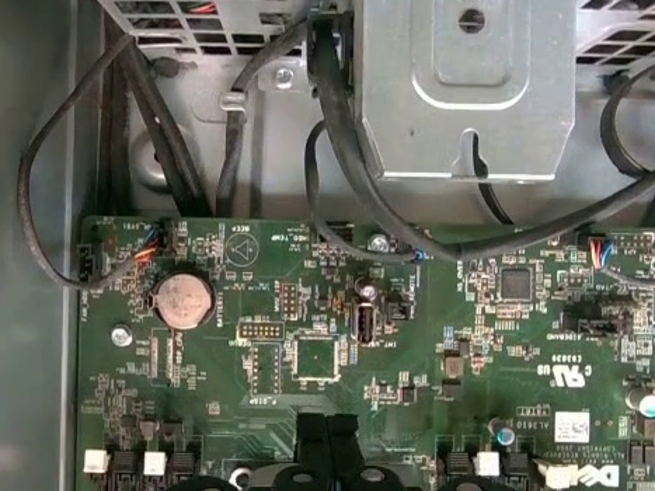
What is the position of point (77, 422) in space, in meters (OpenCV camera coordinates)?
(-0.093, 0.066, 0.203)

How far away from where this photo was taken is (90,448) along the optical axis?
20.3 centimetres

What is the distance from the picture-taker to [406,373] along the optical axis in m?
0.21

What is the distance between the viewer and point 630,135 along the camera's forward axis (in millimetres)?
227

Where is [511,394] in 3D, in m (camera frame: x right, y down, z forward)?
(0.068, 0.055, 0.213)

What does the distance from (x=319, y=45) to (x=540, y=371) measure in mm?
146

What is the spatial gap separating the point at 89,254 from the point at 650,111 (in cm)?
22.5

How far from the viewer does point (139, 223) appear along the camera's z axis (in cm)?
20.2

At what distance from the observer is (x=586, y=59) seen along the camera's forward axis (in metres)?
0.21

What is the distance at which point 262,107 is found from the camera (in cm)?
21.9

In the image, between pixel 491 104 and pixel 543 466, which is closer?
pixel 491 104

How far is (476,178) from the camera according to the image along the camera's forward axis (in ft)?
0.43

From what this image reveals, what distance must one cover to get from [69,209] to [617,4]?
0.19 m

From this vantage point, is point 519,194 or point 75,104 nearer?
point 75,104

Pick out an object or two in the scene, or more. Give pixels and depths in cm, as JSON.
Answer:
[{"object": "green board", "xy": [411, 328], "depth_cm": 21.0}, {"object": "grey metal drive cage", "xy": [467, 35], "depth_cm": 12.6}]

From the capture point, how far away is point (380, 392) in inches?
8.24

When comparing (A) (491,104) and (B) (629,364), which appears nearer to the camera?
(A) (491,104)

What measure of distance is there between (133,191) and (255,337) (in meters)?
0.08
